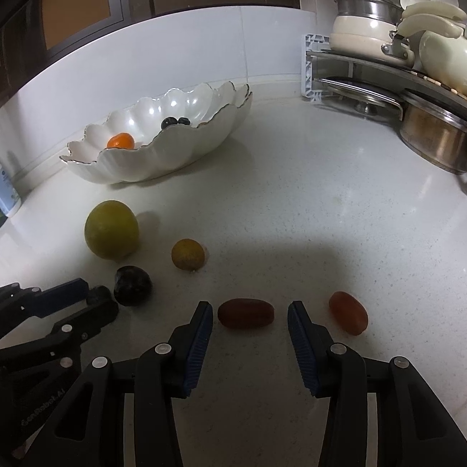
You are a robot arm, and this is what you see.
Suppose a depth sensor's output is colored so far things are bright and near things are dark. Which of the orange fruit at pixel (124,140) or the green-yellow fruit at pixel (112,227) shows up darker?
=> the green-yellow fruit
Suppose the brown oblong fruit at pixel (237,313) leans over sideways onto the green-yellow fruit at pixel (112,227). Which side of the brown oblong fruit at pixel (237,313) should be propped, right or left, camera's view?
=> left
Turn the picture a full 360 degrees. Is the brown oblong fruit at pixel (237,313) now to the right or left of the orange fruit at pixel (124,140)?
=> right
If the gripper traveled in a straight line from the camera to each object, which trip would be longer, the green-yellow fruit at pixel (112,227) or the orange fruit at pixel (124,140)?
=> the orange fruit
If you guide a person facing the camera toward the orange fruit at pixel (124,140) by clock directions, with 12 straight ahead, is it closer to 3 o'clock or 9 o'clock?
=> 3 o'clock
